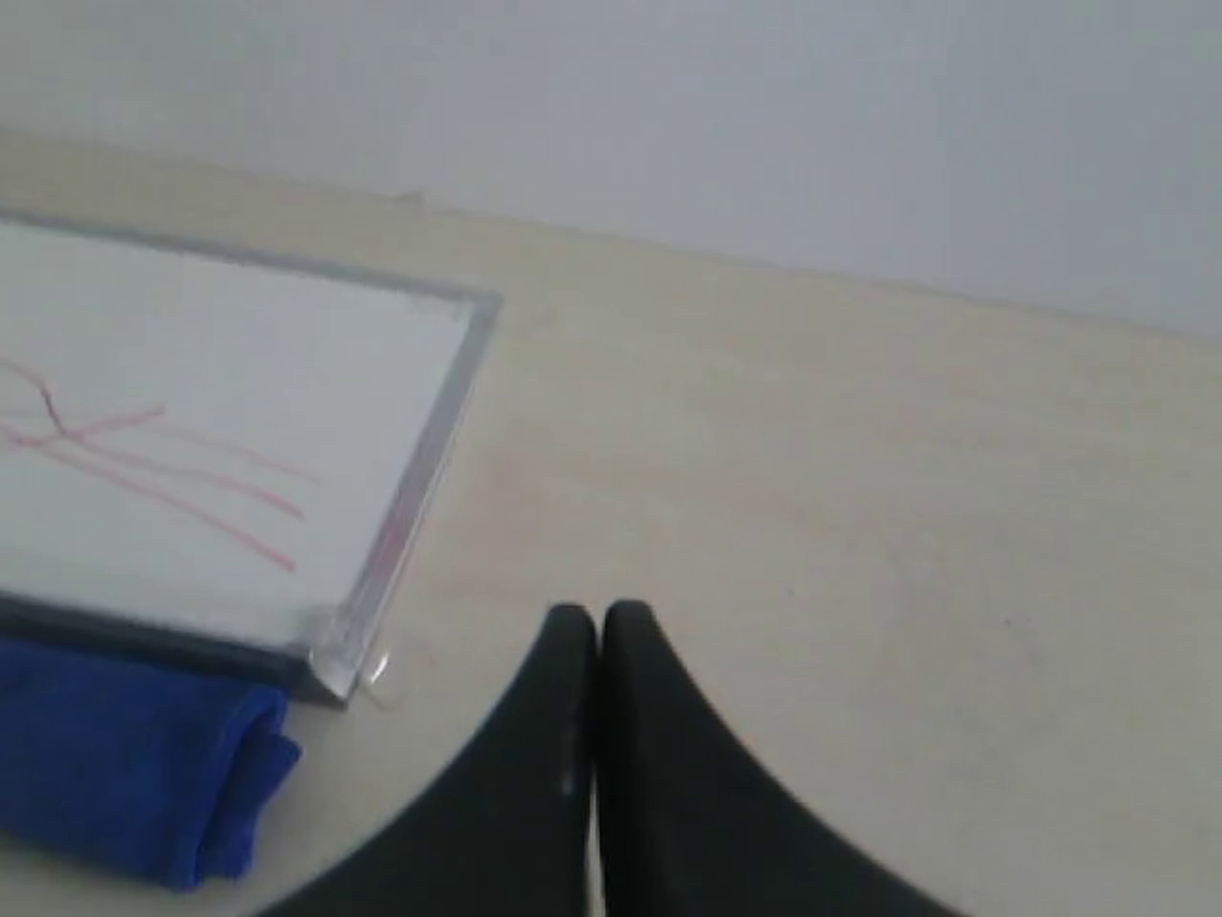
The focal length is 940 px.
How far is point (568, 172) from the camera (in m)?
0.650
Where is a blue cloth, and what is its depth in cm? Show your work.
Pixel: (142, 772)
Edge pixels: (118, 868), (155, 667)
Apparent span = sqrt((155 - 118)**2 + (868 - 667)**2) = 204 px
Physical span ~ 7.1 cm
Depth = focal length * physical span / apparent span = 940 * 7.1 / 204 = 32.7 cm
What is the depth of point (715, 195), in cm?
64.3
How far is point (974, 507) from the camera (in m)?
0.516
